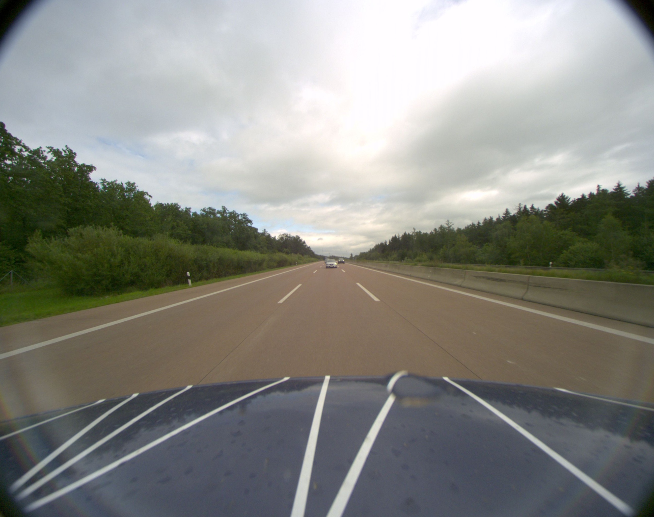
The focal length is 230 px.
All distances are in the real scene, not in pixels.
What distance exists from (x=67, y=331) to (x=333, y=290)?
9.25 metres

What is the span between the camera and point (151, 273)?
1616 cm

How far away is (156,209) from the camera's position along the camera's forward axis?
51.7m

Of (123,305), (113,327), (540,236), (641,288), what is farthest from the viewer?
(540,236)

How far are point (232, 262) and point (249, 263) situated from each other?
231 inches

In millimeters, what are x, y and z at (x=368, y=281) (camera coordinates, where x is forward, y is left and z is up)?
(15795, -2730, -1409)

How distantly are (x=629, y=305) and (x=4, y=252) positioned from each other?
39.8 metres

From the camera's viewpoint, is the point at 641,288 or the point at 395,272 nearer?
the point at 641,288

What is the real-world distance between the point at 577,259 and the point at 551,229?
12.4 m

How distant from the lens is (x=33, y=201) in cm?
2432

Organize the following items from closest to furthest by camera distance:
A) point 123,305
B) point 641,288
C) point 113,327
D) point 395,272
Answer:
point 641,288 → point 113,327 → point 123,305 → point 395,272

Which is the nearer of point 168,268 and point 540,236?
point 168,268

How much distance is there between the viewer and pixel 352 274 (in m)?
22.8

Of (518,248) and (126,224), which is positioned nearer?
(126,224)

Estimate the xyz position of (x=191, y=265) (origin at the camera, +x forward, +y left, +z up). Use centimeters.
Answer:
(2026, 1208, -39)

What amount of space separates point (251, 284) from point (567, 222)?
107m

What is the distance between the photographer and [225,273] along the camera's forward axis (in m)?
27.3

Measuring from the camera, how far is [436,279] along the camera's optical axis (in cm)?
1371

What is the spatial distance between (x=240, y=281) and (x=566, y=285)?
18.4 meters

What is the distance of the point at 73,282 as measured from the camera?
13.8m

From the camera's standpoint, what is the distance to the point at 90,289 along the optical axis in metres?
14.1

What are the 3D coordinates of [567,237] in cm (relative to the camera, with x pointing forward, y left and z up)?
(4099, -4271, 421)

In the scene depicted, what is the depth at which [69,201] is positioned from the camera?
30.8 metres
